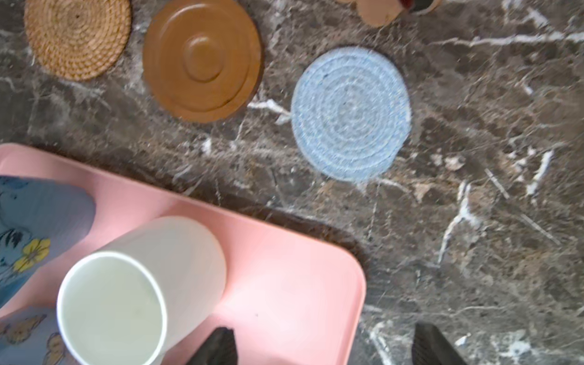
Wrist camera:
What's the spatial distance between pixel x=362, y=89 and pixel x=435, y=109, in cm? Around 6.5 centimeters.
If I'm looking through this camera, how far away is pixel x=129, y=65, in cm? Around 31.0 centimeters.
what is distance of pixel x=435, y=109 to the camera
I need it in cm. 25.8 centimeters, roughly.
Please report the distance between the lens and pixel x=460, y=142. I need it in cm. Estimated at 25.6 centimeters.
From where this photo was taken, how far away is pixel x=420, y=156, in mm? Around 264 millimeters.
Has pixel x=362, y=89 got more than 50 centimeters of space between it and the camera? nope
